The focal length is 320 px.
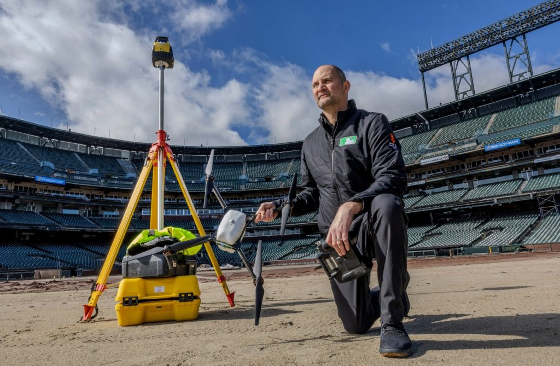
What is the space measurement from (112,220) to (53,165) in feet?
33.2

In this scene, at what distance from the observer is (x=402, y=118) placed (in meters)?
45.4

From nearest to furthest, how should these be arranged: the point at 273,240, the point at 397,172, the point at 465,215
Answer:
the point at 397,172 < the point at 465,215 < the point at 273,240

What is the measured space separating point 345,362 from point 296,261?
33338 millimetres

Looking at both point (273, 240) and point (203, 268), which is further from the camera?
point (273, 240)

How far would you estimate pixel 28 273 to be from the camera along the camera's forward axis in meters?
25.6

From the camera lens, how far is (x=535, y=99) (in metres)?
38.3

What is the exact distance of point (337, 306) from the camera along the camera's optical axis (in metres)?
3.02

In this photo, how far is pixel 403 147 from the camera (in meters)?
44.0

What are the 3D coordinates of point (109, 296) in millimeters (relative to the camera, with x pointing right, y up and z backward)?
(-4976, -3312, -9445)

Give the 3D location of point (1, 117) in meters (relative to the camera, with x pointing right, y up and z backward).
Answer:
(-34.01, 8.01, -39.59)

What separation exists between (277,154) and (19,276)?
38.7m

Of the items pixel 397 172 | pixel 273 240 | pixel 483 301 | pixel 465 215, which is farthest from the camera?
pixel 273 240

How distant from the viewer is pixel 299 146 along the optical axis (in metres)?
53.8

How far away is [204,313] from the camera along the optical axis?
5.10 metres

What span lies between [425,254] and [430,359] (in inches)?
1166

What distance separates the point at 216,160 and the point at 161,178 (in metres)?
52.0

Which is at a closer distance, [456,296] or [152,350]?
[152,350]

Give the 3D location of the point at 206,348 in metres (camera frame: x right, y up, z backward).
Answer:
(-0.60, -1.37, -2.68)

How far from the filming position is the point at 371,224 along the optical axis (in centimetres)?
240

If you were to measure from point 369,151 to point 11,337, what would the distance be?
4510 millimetres

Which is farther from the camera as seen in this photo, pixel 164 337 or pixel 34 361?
pixel 164 337

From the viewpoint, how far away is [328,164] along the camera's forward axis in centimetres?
304
